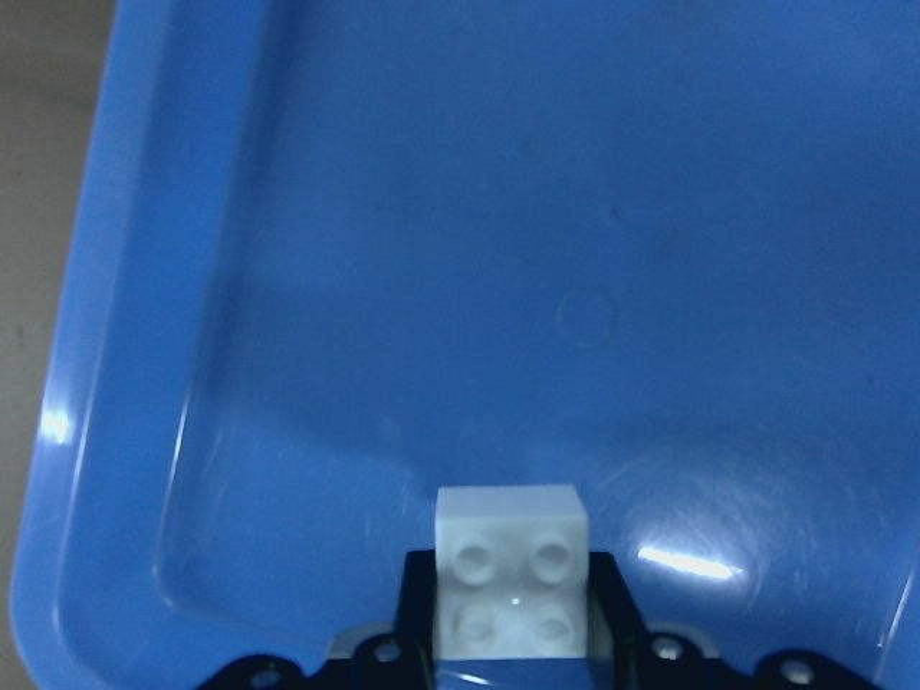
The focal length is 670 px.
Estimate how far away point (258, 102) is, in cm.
18.8
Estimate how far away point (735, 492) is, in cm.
19.3
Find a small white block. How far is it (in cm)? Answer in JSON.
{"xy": [509, 542], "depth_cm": 14.1}
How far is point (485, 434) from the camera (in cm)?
19.5
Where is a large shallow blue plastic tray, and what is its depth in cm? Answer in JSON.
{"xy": [404, 250], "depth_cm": 19.1}
